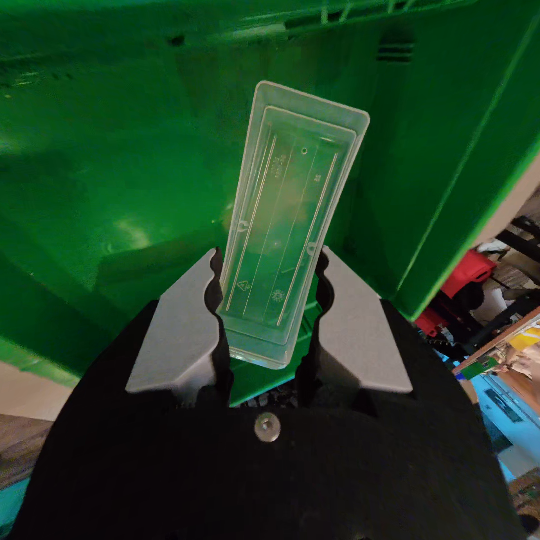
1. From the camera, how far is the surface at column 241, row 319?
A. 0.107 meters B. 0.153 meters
B
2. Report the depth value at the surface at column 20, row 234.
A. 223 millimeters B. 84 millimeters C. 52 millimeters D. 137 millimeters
D
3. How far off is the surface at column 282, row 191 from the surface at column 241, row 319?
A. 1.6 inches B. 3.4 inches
B
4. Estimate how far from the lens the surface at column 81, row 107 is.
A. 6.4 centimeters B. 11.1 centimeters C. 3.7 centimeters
B
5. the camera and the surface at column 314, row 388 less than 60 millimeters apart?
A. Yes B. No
B
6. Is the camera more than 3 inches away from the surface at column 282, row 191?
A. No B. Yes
B
